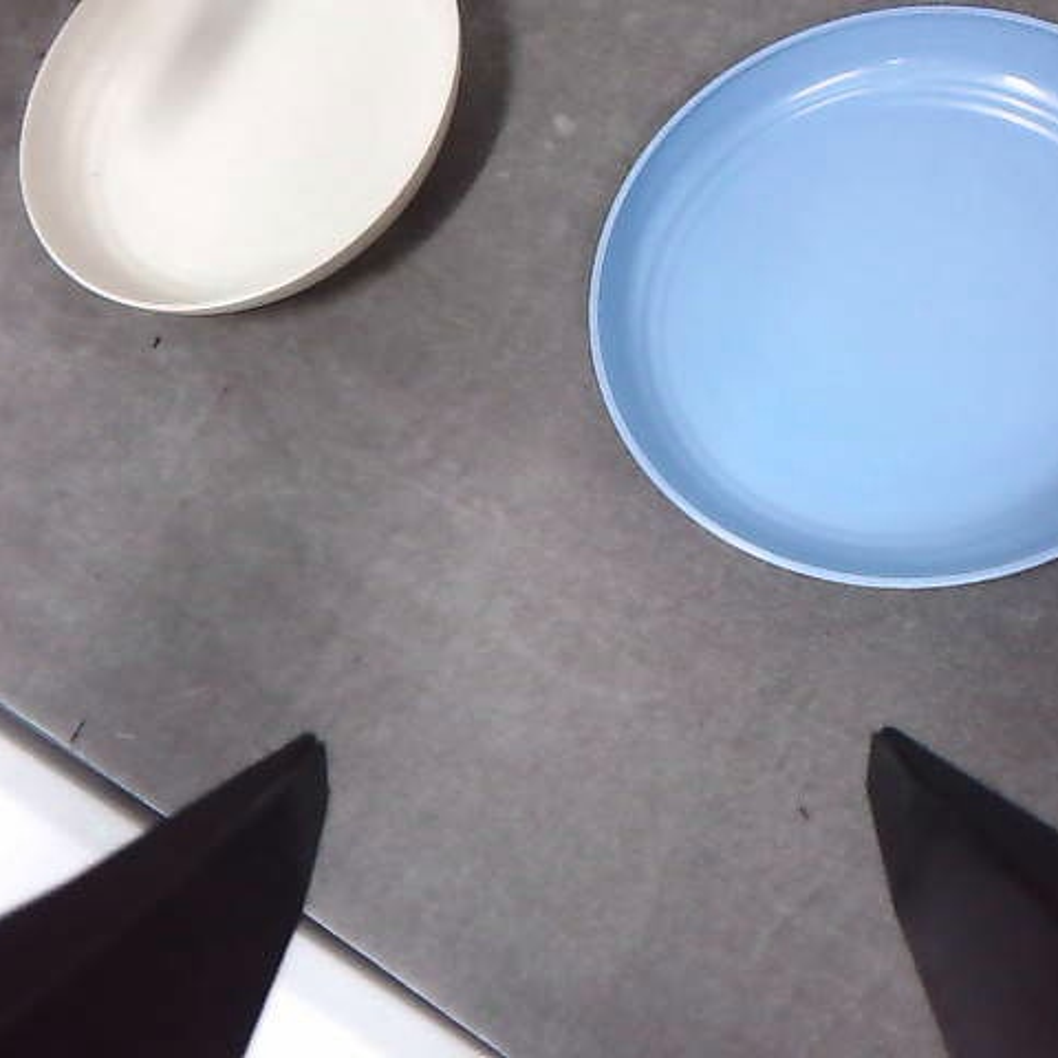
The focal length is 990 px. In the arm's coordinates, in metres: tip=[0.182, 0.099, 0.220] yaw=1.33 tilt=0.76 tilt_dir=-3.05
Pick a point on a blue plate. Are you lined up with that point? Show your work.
Blue plate: at (926, 289)
Where the gripper would land if it went straight down: (786, 832)
Offset right in the image ~ 0.058 m
Offset up in the image ~ 0.176 m
Image right, in the arm's axes = (cos(yaw), sin(yaw)) = (cos(1.33), sin(1.33)) = (0.238, 0.971)
Image up, in the arm's axes = (-sin(yaw), cos(yaw)) = (-0.971, 0.238)
Move = offset right * image right + offset up * image up = 0.058 * (0.238, 0.971) + 0.176 * (-0.971, 0.238) = (-0.157, 0.098) m
New position = tip + move = (0.182, 0.099) + (-0.157, 0.098) = (0.025, 0.197) m
Distance to move = sqrt((-0.157)**2 + 0.098**2) = 0.185 m
Lined up (within 0.02 m)? 0.185 >= 0.02, so no
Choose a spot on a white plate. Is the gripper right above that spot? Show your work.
White plate: at (239, 144)
Where the gripper would land if it went straight down: (786, 832)
Offset right in the image ~ -0.216 m
Offset up in the image ~ 0.283 m
Image right, in the arm's axes = (cos(yaw), sin(yaw)) = (cos(1.33), sin(1.33)) = (0.238, 0.971)
Image up, in the arm's axes = (-sin(yaw), cos(yaw)) = (-0.971, 0.238)
Move = offset right * image right + offset up * image up = -0.216 * (0.238, 0.971) + 0.283 * (-0.971, 0.238) = (-0.326, -0.142) m
New position = tip + move = (0.182, 0.099) + (-0.326, -0.142) = (-0.144, -0.043) m
Distance to move = sqrt((-0.326)**2 + (-0.142)**2) = 0.356 m
Lined up (within 0.02 m)? 0.356 >= 0.02, so no
